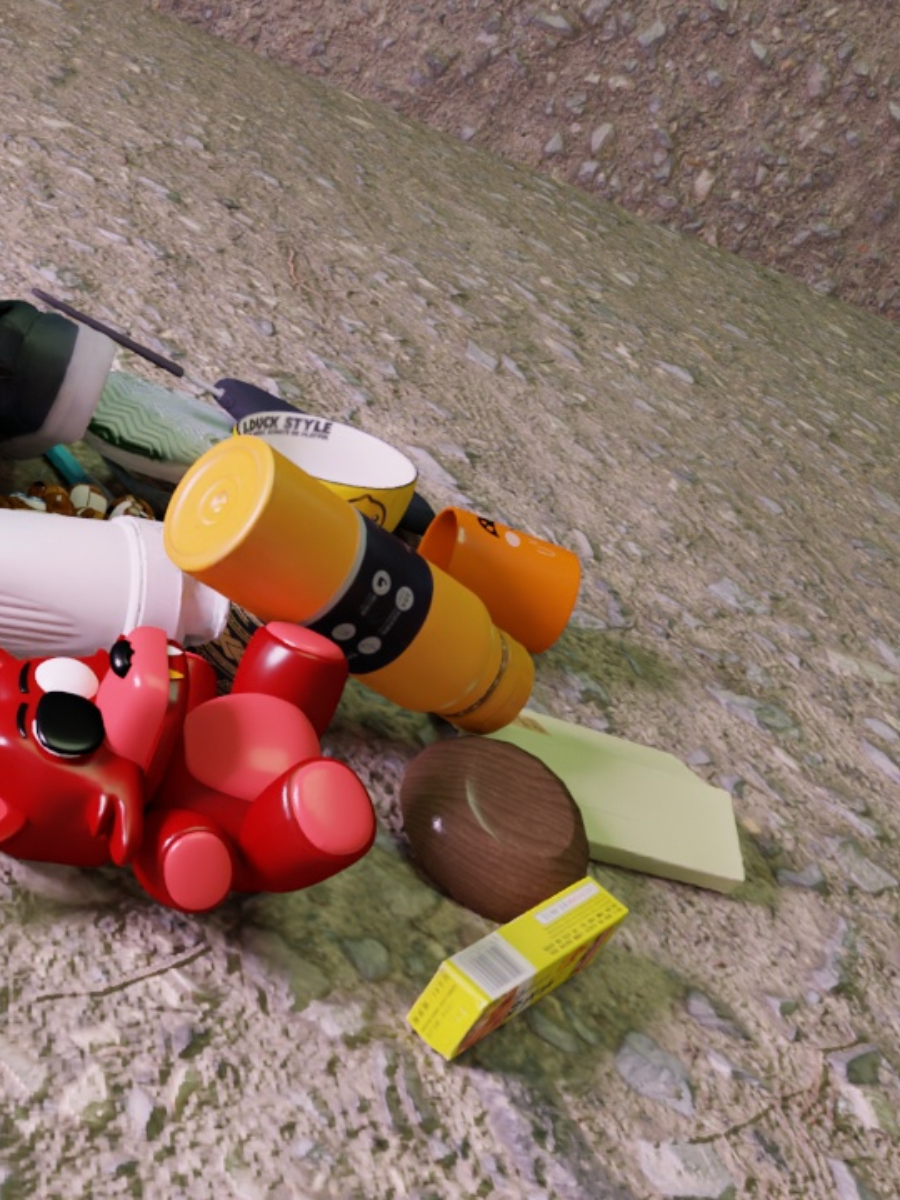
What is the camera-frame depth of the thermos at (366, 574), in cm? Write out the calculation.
Opposite edges: (180, 481), (523, 710)
Actual span across the line of sight ≈ 22.0 cm
Span in pixels = √((523 − 180)² + (710 − 481)²) = 412 px
Focal length ≈ 1530 px
Distance from the camera = focal length × actual span / span in pixels = 1530 × 22.0 / 412 = 81.7 cm
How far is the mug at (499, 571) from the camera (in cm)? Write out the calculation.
Opposite edges: (437, 513), (570, 618)
Actual span across the line of sight ≈ 12.1 cm
Span in pixels = √((570 − 437)² + (618 − 513)²) = 169 px
Distance from the camera = focal length × actual span / span in pixels = 1530 × 12.1 / 169 = 109.5 cm
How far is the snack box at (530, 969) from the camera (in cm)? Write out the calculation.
Opposite edges: (416, 1032), (614, 896)
Actual span across the line of sight ≈ 11.7 cm
Span in pixels = √((614 − 416)² + (1032 − 896)²) = 240 px
Distance from the camera = focal length × actual span / span in pixels = 1530 × 11.7 / 240 = 74.6 cm
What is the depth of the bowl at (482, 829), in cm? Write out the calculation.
Opposite edges: (402, 829), (584, 829)
Actual span across the line of sight ≈ 9.9 cm
Span in pixels = 584 − 402 = 182 px
Distance from the camera = focal length × actual span / span in pixels = 1530 × 9.9 / 182 = 83.2 cm
